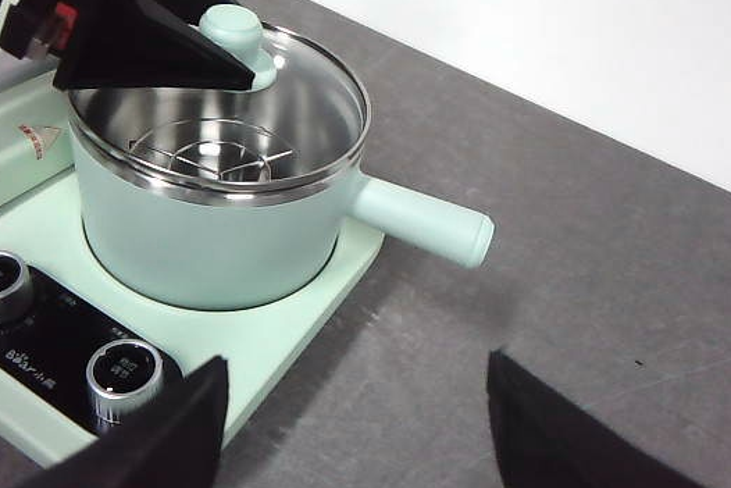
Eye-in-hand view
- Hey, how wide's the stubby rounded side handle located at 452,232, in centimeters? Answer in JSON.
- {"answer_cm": 2.7}
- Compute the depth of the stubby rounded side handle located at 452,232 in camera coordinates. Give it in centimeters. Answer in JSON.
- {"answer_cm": 33.9}
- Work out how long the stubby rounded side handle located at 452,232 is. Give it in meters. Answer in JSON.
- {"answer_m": 0.078}
